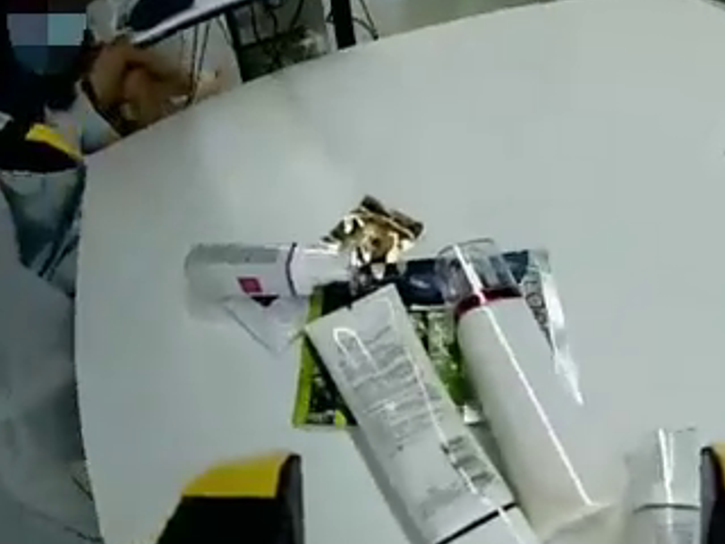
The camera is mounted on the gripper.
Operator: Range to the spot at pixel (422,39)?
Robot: 62.9cm.
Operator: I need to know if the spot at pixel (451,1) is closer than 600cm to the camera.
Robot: Yes.
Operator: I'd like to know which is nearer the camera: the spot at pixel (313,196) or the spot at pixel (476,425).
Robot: The spot at pixel (476,425).
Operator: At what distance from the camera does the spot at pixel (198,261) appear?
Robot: 31.6cm.
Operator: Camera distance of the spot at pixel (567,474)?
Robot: 18.1cm.
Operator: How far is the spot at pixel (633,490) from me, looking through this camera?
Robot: 18.4cm.
